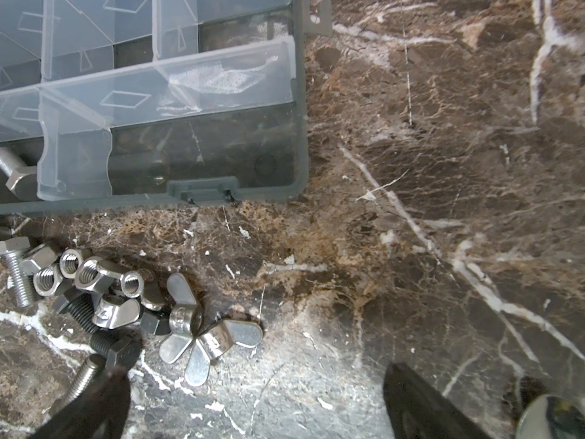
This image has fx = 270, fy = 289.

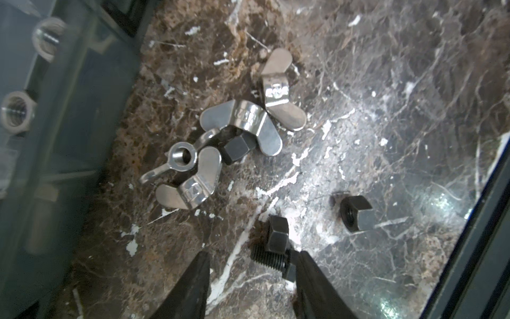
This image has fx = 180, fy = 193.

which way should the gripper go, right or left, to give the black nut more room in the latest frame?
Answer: left
